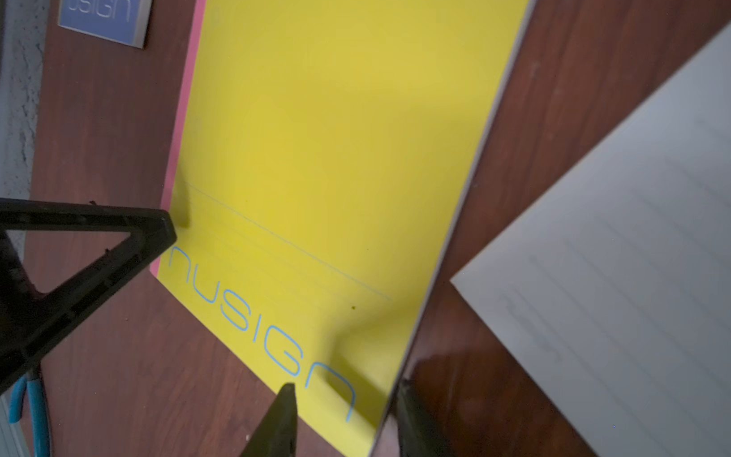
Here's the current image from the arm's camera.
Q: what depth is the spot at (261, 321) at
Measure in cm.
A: 12.5 cm, roughly.
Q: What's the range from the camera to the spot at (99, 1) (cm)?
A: 19.4 cm or so.
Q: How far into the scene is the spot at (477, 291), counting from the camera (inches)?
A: 3.3 in from the camera.
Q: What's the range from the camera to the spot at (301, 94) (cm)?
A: The spot at (301, 94) sits about 11.0 cm away.
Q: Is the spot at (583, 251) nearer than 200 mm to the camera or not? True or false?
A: true
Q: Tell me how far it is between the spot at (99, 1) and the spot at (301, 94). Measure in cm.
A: My estimate is 19.9 cm.
